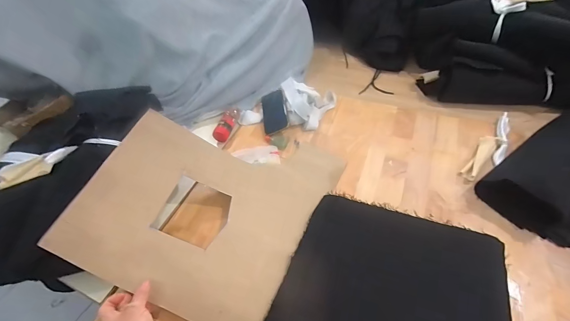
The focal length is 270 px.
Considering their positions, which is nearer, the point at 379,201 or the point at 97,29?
the point at 379,201

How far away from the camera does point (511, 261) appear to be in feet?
1.57

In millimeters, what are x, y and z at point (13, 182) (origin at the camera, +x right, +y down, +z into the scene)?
(-541, 44, 541)

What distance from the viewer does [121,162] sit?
50.9 cm

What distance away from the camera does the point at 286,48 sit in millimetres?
867

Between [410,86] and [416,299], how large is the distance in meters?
0.64

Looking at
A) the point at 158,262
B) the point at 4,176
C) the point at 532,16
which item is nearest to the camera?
the point at 158,262

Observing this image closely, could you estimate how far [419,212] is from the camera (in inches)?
21.73

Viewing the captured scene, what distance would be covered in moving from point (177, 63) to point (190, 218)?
0.44 m

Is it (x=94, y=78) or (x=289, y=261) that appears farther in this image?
(x=94, y=78)

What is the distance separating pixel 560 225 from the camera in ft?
1.54

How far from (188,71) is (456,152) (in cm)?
72.7

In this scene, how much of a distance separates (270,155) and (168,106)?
0.32 metres

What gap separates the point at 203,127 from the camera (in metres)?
0.74

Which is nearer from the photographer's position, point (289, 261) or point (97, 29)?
point (289, 261)

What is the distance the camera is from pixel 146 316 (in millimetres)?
388

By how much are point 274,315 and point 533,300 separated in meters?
0.42

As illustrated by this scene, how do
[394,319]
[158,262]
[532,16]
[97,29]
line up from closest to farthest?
[394,319] → [158,262] → [532,16] → [97,29]

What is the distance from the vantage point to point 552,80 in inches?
26.92

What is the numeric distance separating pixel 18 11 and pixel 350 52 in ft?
2.98

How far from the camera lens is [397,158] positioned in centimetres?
64.5

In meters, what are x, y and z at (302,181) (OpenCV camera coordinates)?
(0.039, 0.048, 0.620)

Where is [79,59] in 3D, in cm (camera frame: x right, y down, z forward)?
(-57.4, -28.2, 75.9)
